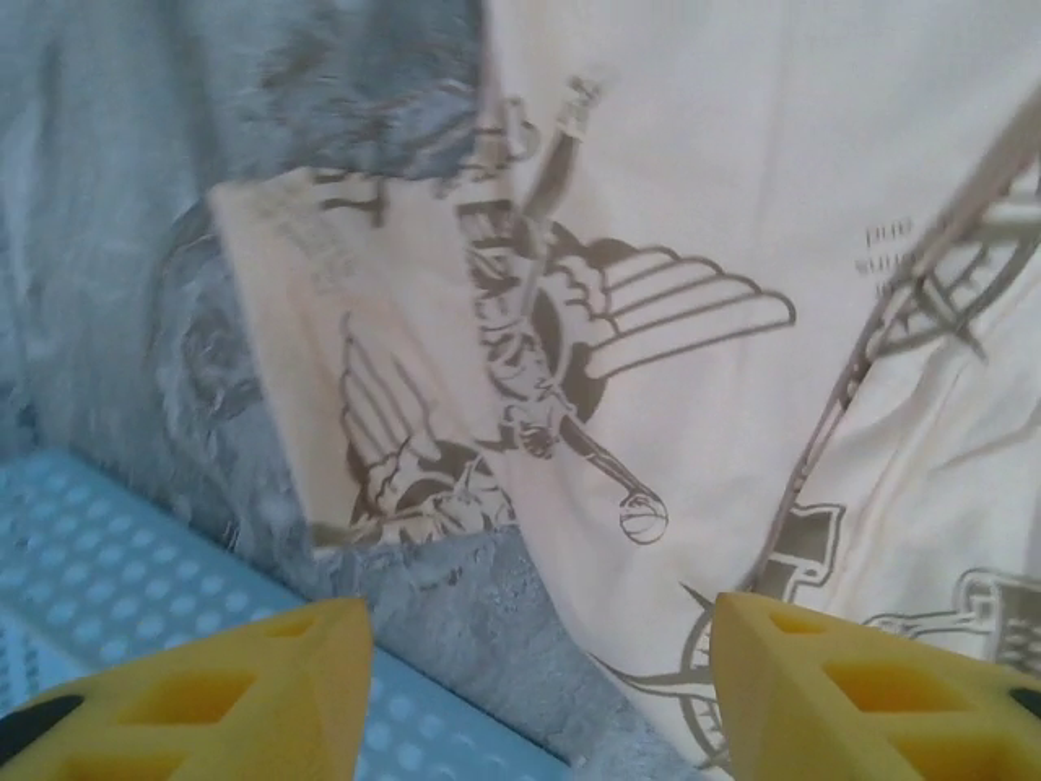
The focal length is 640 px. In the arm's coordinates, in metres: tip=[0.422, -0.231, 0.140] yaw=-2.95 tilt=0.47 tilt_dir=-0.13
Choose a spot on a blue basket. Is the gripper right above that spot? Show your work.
Blue basket: at (109, 584)
Where the gripper would land: (701, 406)
Offset right in the picture ≈ -0.227 m
Offset up in the picture ≈ -0.094 m
Picture right, in the arm's axes = (cos(yaw), sin(yaw)) = (cos(-2.95), sin(-2.95)) = (-0.982, -0.190)
Picture up, in the arm's axes = (-sin(yaw), cos(yaw)) = (0.190, -0.982)
Move = offset right × picture right + offset up × picture up = -0.227 × (-0.982, -0.190) + (-0.094) × (0.190, -0.982) = (0.205, 0.135) m
Target = tip + move = (0.422, -0.231) + (0.205, 0.135) = (0.627, -0.096) m
Distance to move = √(0.205² + 0.135²) = 0.245 m
Lined up (within 0.02 m)? 0.245 ≥ 0.02, so no
